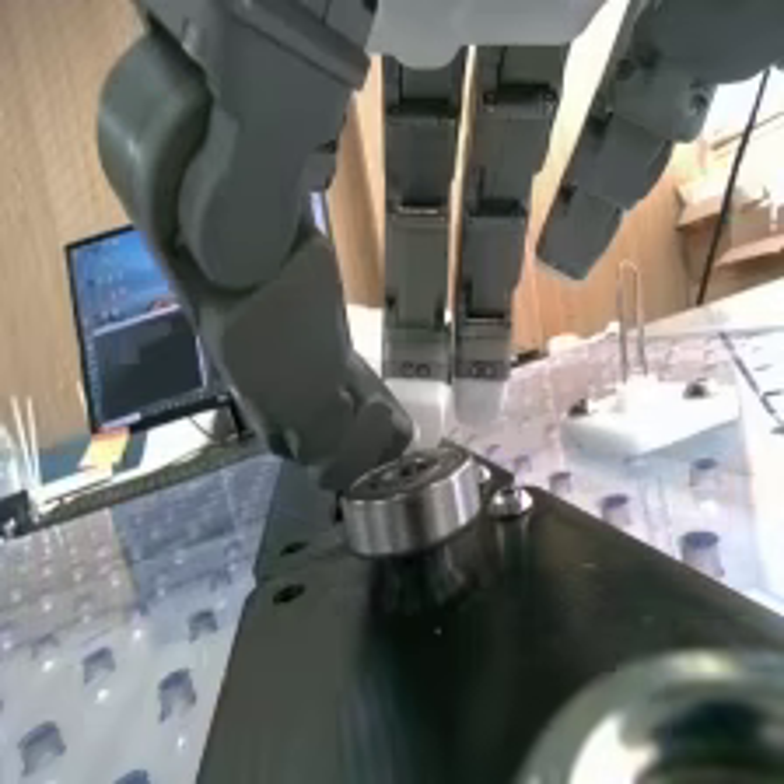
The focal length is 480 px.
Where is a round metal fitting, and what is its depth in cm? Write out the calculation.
Location: (414, 502)
Endpoints: (348, 532), (479, 473)
Size in pixels = √((479 − 348)² + (532 − 473)²) = 144 px
Real size ≈ 2.3 cm
Depth = focal length × real size ÷ size in pixels = 480 × 2.3 ÷ 144 = 7.7 cm
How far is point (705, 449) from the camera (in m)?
0.125
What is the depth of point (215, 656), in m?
0.103
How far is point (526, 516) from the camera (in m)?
0.100
